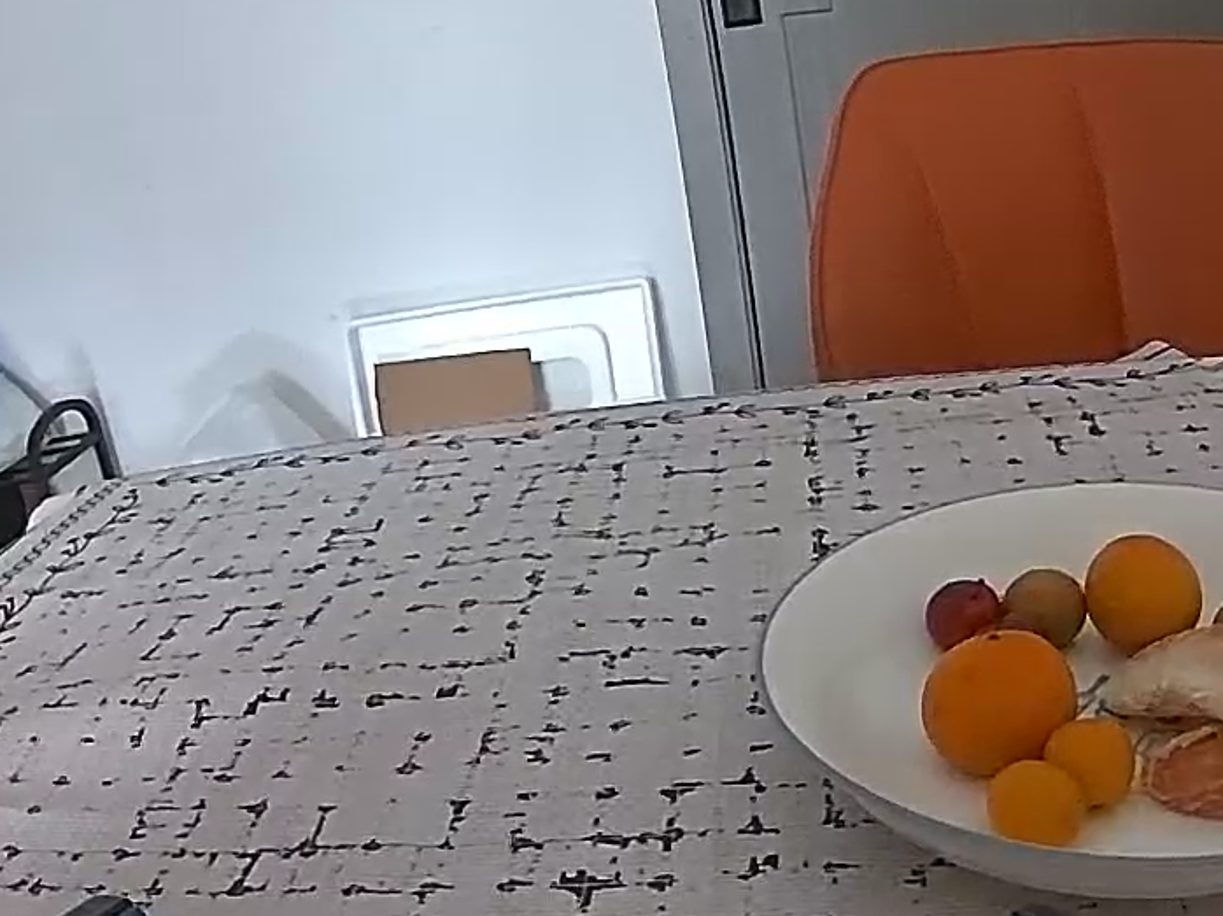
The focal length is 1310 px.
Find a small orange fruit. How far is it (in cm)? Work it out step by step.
Position in the image: (1001, 694)
Endpoints: (925, 732), (1069, 666)
Size in pixels = √((1069 − 925)² + (732 − 666)²) = 158 px
Real size ≈ 4.3 cm
Depth = focal length × real size ÷ size in pixels = 1310 × 4.3 ÷ 158 = 35.7 cm
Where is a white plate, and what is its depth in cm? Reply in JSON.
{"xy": [845, 647], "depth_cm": 38.7}
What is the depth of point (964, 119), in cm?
85.8
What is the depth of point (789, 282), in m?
1.833
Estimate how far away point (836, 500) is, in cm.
53.4
